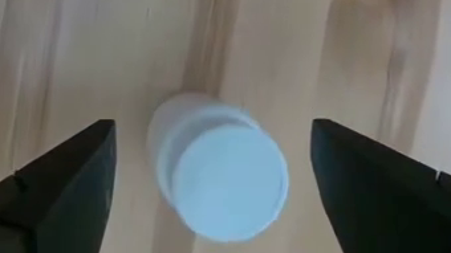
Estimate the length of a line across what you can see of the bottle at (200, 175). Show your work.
Physical size ~ 3.5 cm
Opposite edges: (167, 203), (262, 127)
Size in pixels = sqrt((262 - 167)**2 + (203 - 127)**2) = 122 px
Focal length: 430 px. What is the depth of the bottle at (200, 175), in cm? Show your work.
Depth = focal length * physical size / size in pixels = 430 * 3.5 / 122 = 12.3 cm
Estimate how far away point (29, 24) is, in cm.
18.4
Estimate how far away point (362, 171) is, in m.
0.08
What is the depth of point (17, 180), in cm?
7.3
